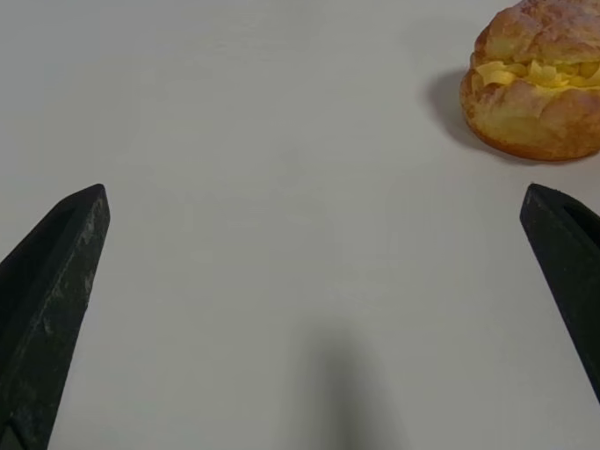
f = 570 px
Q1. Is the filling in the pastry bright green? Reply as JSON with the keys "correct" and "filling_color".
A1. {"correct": false, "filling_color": "yellow"}

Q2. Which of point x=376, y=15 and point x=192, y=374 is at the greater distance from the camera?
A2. Point x=376, y=15.

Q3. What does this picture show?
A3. A cream-filled pastry sits at the upper right of a plain pale surface, with a dark gripper jaw at each side of the view.

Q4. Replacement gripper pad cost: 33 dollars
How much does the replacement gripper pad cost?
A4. The replacement gripper pad costs 33 dollars.

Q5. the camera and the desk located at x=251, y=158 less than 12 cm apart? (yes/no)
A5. No.

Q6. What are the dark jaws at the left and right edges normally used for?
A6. Gripping and picking up objects

